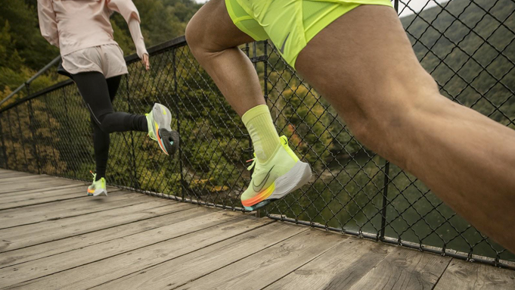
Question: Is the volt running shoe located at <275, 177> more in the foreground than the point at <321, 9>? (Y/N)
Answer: N

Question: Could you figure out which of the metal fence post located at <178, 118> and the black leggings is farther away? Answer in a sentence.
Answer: Measured from the camera, the farther of the metal fence post located at <178, 118> and the black leggings is the metal fence post.

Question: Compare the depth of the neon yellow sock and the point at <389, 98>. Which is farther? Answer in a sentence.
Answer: For the neon yellow sock versus the point at <389, 98>, the deeper object is the neon yellow sock.

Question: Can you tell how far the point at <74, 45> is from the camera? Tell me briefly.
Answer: The point at <74, 45> is at a depth of 7.6 ft.

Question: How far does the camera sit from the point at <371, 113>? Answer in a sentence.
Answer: In this image, the depth of the point at <371, 113> is roughly 2.4 ft.

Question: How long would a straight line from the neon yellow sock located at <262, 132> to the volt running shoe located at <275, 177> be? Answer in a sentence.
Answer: The neon yellow sock located at <262, 132> and the volt running shoe located at <275, 177> sit about 0.5 ft from each other.

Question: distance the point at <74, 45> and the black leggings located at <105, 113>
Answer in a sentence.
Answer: The segment joining the point at <74, 45> and the black leggings located at <105, 113> has a length of 1.6 ft.

